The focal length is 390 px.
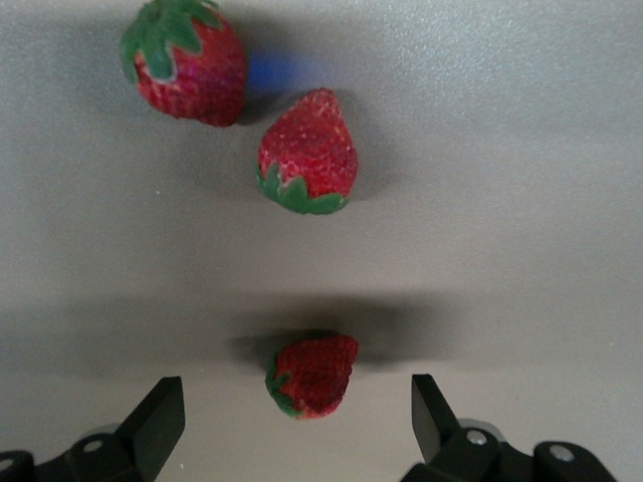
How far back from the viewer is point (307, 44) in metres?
0.118

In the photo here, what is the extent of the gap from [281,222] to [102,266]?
0.238 ft

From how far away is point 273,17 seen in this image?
11.5 cm

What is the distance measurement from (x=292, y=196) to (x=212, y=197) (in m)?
0.042

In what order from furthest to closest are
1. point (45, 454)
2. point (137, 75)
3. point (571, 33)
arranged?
point (45, 454)
point (571, 33)
point (137, 75)

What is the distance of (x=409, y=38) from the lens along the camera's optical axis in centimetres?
11.7

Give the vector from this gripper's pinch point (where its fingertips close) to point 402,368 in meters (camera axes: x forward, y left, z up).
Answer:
(0.008, -0.046, 0.004)

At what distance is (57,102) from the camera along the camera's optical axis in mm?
124

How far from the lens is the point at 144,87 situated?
97 millimetres

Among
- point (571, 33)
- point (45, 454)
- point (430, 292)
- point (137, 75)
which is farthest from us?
point (45, 454)

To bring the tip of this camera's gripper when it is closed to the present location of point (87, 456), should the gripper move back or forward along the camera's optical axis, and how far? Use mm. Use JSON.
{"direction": "back", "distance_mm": 64}

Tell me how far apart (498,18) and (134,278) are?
15.5 cm

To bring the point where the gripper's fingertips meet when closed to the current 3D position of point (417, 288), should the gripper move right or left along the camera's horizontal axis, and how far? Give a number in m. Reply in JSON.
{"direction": "right", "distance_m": 0.048}

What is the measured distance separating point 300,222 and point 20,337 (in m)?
0.132

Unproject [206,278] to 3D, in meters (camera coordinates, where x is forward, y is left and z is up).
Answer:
(0.152, 0.046, -0.014)

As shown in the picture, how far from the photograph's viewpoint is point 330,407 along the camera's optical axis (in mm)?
147

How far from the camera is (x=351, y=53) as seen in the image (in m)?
0.119

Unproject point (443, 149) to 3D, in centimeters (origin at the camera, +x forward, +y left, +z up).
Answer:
(13.1, -4.0, 3.2)

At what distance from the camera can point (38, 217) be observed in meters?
0.141

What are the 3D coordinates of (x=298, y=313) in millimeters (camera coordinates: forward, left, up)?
(159, 10, -29)

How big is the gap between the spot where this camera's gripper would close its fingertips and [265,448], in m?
0.057

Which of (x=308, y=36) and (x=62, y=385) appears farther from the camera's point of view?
(x=62, y=385)

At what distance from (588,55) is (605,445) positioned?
0.187 meters

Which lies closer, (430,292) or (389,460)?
(430,292)

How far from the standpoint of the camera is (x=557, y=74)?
12.1cm

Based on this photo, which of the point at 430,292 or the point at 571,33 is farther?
the point at 430,292

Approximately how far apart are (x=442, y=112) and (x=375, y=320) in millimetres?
84
